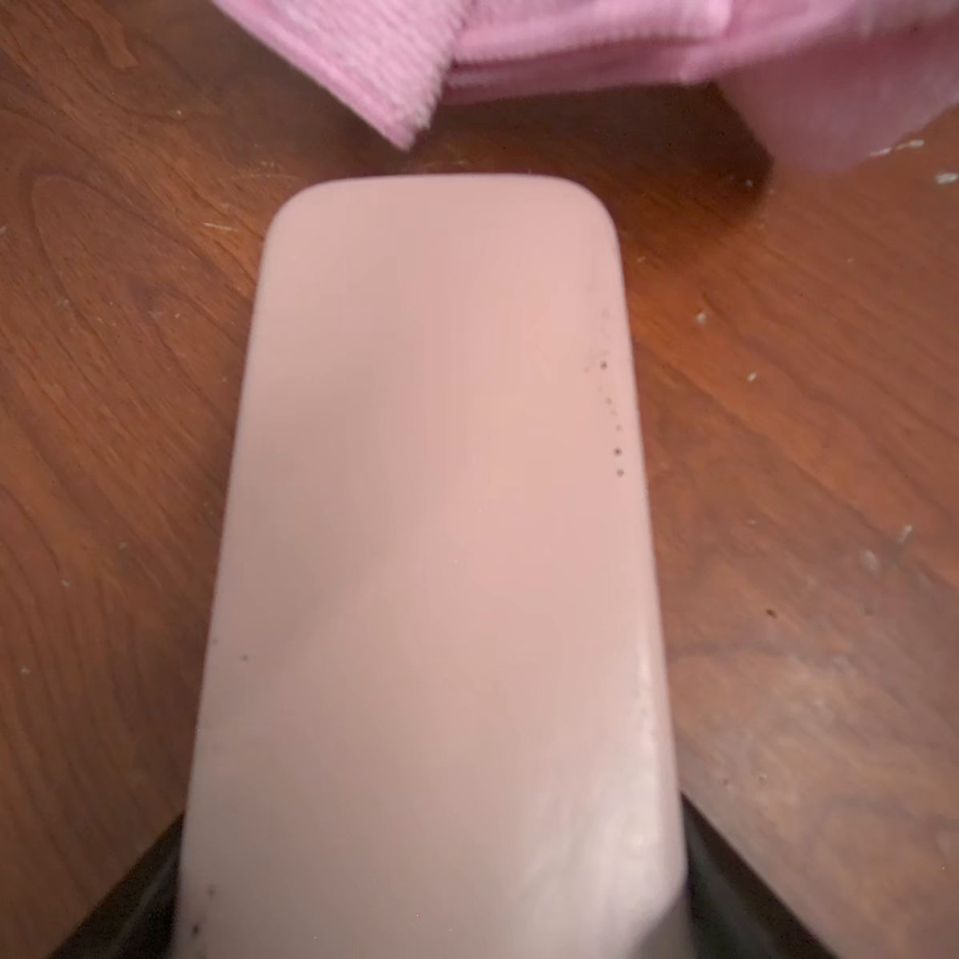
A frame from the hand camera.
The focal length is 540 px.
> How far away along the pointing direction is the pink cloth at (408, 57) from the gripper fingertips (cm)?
6.6cm forward.
